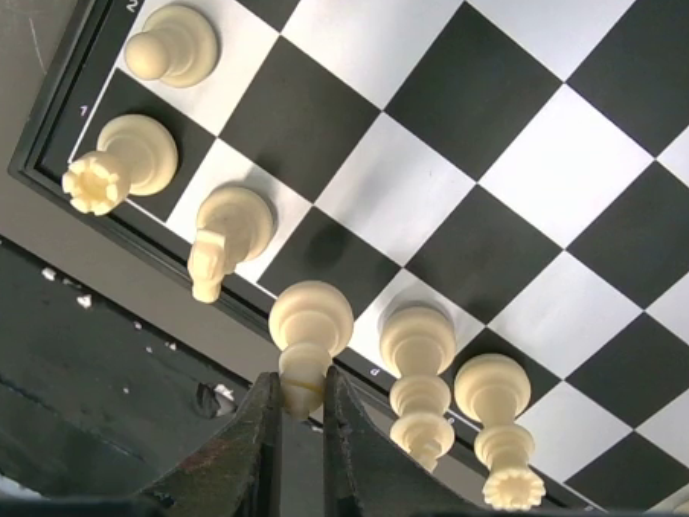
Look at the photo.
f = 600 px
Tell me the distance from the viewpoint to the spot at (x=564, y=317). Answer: Depth: 0.198 m.
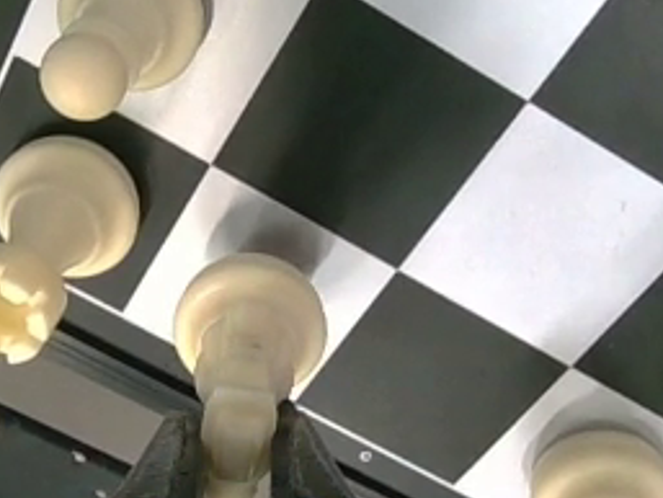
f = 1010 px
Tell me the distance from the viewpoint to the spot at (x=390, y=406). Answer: Depth: 0.185 m.
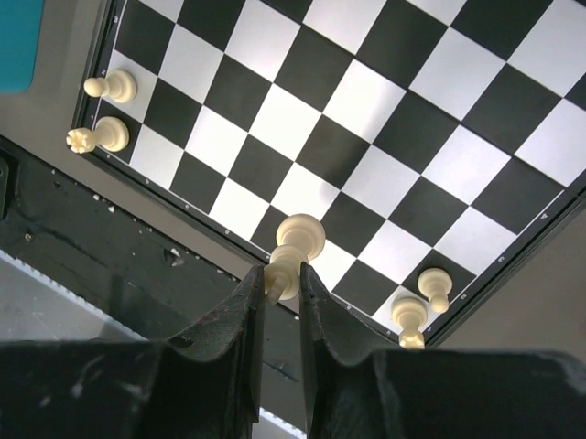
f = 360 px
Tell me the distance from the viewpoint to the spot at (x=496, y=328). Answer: Depth: 0.267 m.
